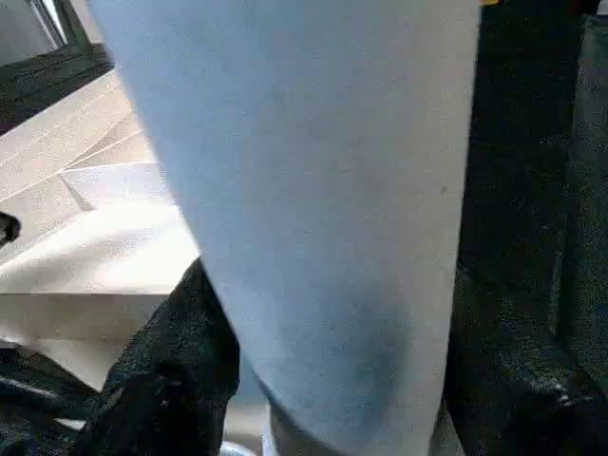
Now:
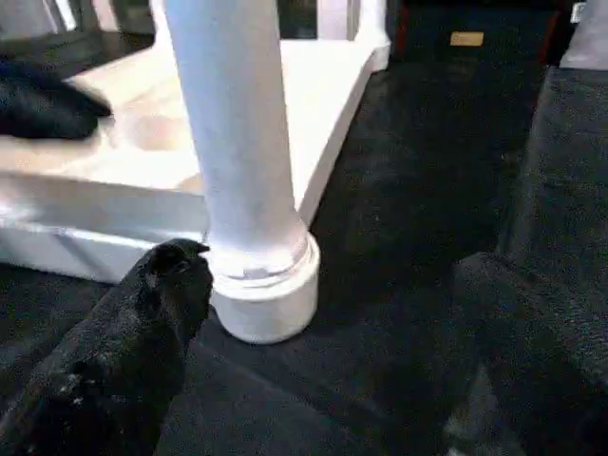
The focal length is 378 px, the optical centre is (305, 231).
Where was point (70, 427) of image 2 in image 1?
on the gripper
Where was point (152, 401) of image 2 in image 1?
on the gripper
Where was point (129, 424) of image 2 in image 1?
on the gripper
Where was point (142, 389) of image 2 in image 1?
on the gripper
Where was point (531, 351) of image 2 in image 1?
on the gripper
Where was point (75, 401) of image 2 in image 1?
on the gripper
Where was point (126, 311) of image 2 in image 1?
on the gripper
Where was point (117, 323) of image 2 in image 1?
on the gripper
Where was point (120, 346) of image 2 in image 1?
on the gripper
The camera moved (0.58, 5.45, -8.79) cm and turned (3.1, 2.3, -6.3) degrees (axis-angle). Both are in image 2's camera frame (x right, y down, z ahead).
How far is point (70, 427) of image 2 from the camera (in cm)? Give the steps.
Same point in image 1: it moves with the camera, so can't triangulate
Depth ≈ 5.2 cm
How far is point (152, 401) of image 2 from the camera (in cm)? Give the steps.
Same point in image 1: it moves with the camera, so can't triangulate
Depth ≈ 6.7 cm
